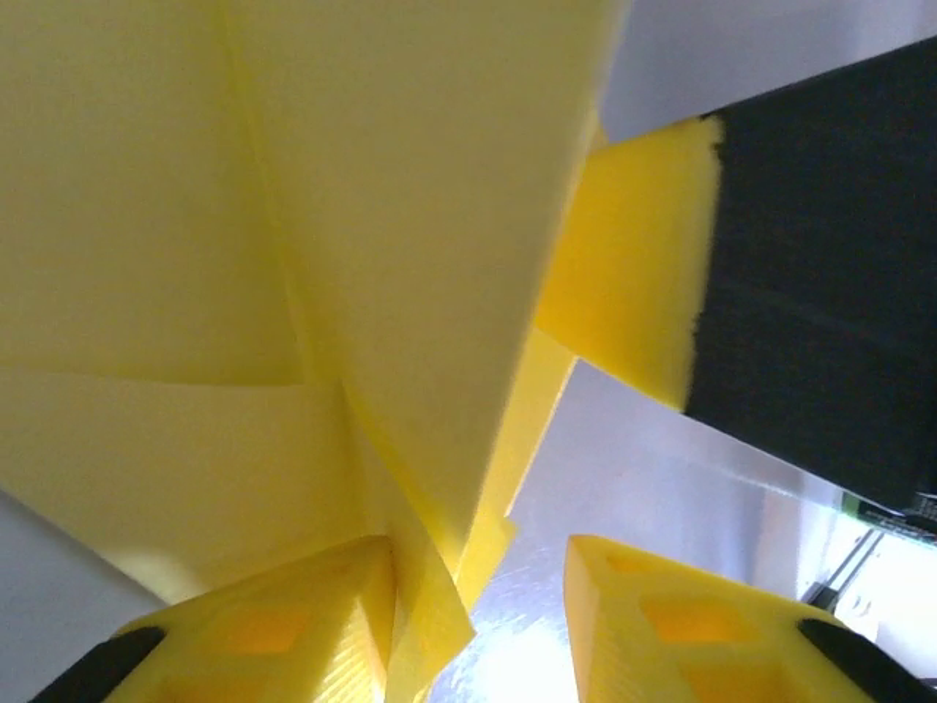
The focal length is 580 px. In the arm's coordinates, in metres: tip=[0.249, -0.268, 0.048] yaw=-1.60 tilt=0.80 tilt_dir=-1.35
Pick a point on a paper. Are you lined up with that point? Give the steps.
Paper: pixel (426, 617)
Spot straight below the gripper: (449, 546)
Gap right in the image ~ -0.009 m
Gap up in the image ~ -0.006 m
Image right, in the arm's axes = (cos(yaw), sin(yaw)) = (cos(-1.60), sin(-1.60)) = (-0.029, -1.000)
Image up, in the arm's axes = (-sin(yaw), cos(yaw)) = (1.000, -0.029)
Move = gap right * image right + gap up * image up = -0.009 * (-0.029, -1.000) + (-0.006) * (1.000, -0.029) = (-0.006, 0.009) m
Target = tip + move = (0.249, -0.268) + (-0.006, 0.009) = (0.243, -0.259) m
Distance to move = sqrt((-0.006)**2 + 0.009**2) = 0.011 m
Lined up (within 0.02 m)? 0.011 < 0.02, so yes
